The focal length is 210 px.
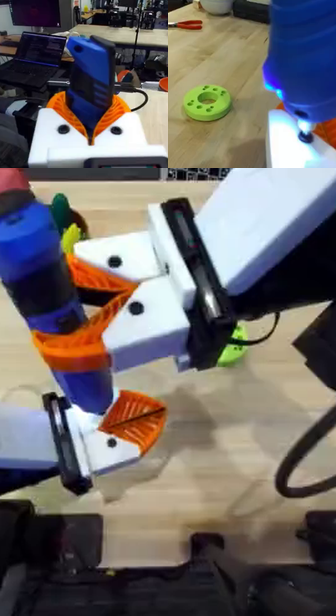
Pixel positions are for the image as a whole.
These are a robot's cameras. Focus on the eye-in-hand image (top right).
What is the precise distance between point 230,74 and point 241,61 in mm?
68

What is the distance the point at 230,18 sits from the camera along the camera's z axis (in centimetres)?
83.6

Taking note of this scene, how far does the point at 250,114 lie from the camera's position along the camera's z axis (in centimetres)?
39.9

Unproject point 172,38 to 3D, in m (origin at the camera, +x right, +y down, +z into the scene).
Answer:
(-0.242, -0.141, 0.650)

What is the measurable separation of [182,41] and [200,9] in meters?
0.32

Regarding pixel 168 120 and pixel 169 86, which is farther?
pixel 169 86

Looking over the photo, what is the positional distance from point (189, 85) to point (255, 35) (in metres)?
0.33

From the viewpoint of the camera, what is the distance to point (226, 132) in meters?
0.36

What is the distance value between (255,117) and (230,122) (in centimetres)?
4.9

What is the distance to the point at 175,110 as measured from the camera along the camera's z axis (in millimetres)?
395

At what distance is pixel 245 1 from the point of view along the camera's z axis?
32.29 inches

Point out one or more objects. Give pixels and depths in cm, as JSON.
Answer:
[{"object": "white bowl", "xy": [217, 1], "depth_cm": 78.8}]

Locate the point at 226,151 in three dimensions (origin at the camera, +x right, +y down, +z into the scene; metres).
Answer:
(-0.040, 0.106, 0.330)

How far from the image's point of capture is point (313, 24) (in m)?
0.09

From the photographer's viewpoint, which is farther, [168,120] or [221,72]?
[221,72]

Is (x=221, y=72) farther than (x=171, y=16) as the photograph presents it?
No

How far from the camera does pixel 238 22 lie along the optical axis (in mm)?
800

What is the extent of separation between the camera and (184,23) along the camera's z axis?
0.73m
